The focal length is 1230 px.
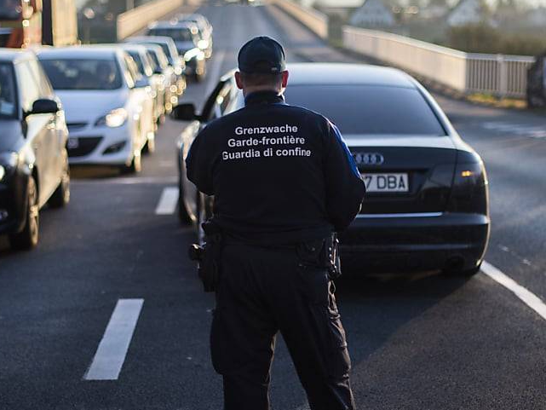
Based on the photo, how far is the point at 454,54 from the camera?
34627 mm

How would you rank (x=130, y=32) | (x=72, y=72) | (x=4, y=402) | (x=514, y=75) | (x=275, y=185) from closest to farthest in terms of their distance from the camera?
1. (x=275, y=185)
2. (x=4, y=402)
3. (x=72, y=72)
4. (x=514, y=75)
5. (x=130, y=32)

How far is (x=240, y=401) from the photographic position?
412cm

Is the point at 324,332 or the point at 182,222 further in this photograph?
the point at 182,222

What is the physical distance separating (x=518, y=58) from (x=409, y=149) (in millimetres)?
24040

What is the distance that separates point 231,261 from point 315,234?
297 millimetres

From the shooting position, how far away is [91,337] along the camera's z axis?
6.94 metres

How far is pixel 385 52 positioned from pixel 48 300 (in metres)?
41.1

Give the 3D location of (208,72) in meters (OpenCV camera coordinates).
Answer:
(-2.47, -5.07, 46.88)

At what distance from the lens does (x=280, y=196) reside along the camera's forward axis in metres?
4.11

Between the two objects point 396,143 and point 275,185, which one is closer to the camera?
point 275,185

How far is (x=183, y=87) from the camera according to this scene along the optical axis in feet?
105

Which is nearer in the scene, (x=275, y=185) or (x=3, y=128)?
(x=275, y=185)

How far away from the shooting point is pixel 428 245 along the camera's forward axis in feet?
24.9

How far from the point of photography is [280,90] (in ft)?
13.9

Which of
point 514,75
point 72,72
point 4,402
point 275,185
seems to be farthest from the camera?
point 514,75

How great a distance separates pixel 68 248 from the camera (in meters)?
10.2

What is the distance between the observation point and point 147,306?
7.79 m

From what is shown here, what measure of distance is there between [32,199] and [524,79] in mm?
22180

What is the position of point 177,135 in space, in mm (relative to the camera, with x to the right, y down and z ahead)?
(-1728, -1250, 22276)

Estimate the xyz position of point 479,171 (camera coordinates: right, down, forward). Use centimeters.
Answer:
(130, -21, 773)

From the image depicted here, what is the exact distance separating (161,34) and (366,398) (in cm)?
4200

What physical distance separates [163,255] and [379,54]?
134 ft
